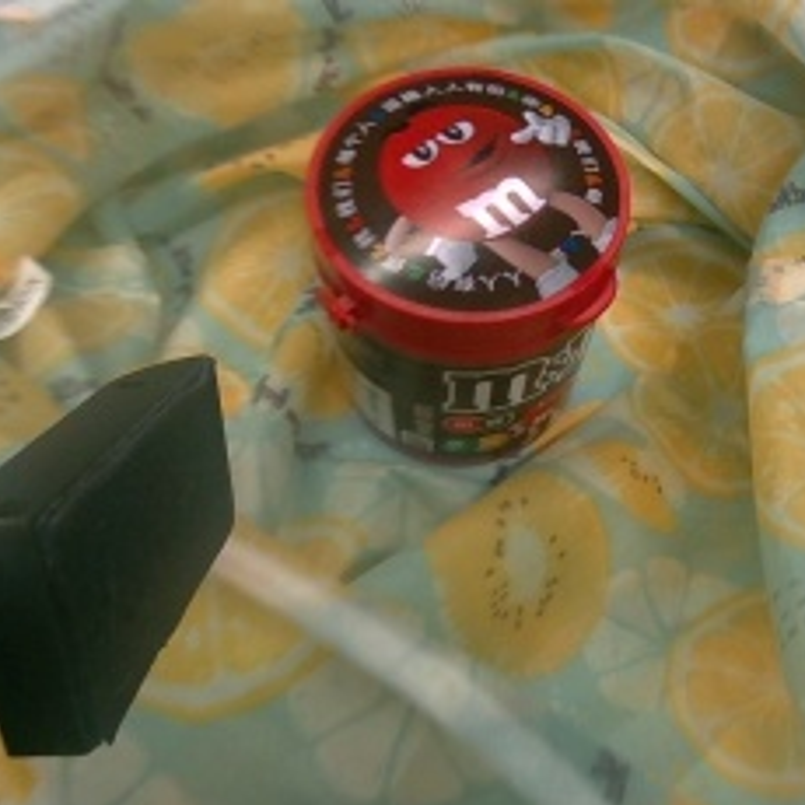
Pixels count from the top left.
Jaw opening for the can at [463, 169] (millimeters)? About 54 millimeters.
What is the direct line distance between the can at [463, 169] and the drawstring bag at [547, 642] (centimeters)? I get 9.9 centimeters.
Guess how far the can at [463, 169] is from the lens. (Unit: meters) I'd say 0.147 meters.
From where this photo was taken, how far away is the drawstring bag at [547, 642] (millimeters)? The drawstring bag at [547, 642] sits about 164 millimeters away.
